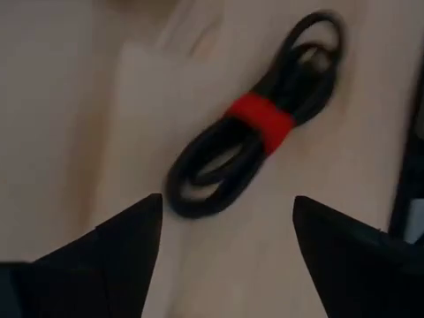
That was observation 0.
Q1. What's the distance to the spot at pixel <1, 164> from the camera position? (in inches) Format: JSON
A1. {"result_in": 4.9}

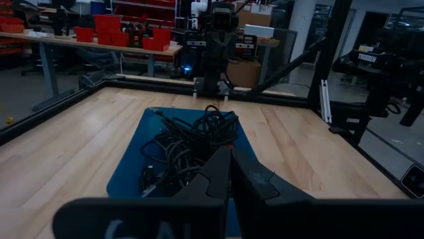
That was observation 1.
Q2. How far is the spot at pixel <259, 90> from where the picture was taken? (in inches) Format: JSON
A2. {"result_in": 30.9}

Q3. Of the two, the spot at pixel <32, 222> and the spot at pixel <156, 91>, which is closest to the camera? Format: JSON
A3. {"result": "spot at pixel <32, 222>"}

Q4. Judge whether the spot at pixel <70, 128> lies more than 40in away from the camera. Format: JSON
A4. {"result": false}

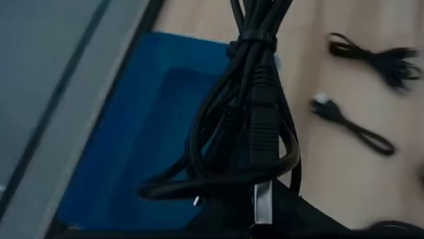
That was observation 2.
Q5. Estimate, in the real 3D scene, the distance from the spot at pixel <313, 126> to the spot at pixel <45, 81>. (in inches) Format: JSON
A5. {"result_in": 70.6}

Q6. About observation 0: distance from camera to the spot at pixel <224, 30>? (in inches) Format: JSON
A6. {"result_in": 6.2}

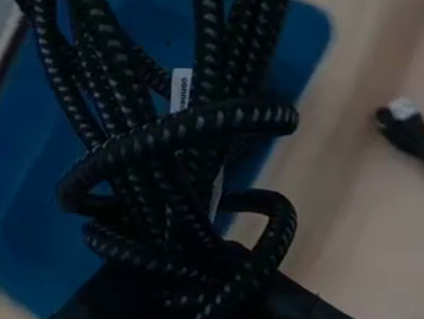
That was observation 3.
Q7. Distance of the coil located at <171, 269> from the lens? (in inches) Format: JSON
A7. {"result_in": 3.3}

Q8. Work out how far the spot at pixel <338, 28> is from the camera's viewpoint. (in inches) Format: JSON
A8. {"result_in": 13.8}

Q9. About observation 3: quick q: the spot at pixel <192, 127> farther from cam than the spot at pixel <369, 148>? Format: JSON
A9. {"result": false}

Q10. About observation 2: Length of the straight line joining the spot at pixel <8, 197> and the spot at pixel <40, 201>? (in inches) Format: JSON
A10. {"result_in": 7.8}

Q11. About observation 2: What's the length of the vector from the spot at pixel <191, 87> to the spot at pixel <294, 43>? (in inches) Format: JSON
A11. {"result_in": 6.5}

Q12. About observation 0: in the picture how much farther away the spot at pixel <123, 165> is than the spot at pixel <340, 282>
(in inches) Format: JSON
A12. {"result_in": 2.6}

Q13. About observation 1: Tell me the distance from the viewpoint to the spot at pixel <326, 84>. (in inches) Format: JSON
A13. {"result_in": 28.4}

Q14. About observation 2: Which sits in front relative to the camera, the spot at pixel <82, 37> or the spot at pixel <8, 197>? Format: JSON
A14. {"result": "spot at pixel <8, 197>"}

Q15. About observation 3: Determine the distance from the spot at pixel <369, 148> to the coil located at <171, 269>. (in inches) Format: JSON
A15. {"result_in": 10.8}

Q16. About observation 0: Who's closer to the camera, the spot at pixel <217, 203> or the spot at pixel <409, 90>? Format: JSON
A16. {"result": "spot at pixel <217, 203>"}

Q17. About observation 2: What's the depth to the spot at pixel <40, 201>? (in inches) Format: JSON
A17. {"result_in": 54.5}

